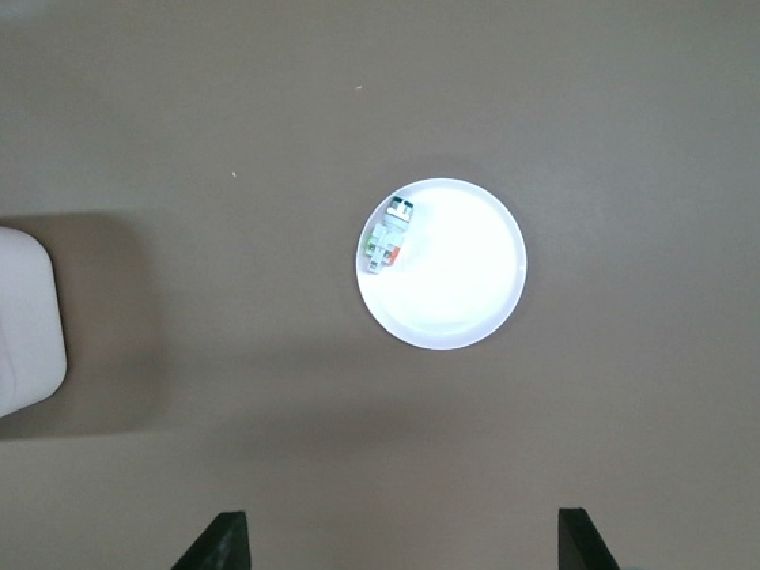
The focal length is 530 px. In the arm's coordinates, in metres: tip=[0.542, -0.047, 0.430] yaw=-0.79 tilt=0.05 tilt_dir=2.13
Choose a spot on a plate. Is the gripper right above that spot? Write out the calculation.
Plate: at (452, 286)
Going straight down, the gripper lands at: (444, 342)
Gap right in the image ≈ 0.009 m
Gap up in the image ≈ 0.062 m
Image right, in the arm's axes = (cos(yaw), sin(yaw)) = (cos(-0.79), sin(-0.79)) = (0.704, -0.710)
Image up, in the arm's axes = (-sin(yaw), cos(yaw)) = (0.710, 0.704)
Move = gap right × image right + gap up × image up = 0.009 × (0.704, -0.710) + 0.062 × (0.710, 0.704) = (0.050, 0.037) m
New position = tip + move = (0.542, -0.047) + (0.050, 0.037) = (0.592, -0.010) m
Length of the move = √(0.050² + 0.037²) = 0.062 m
Lined up (within 0.02 m)? 0.062 ≥ 0.02, so no
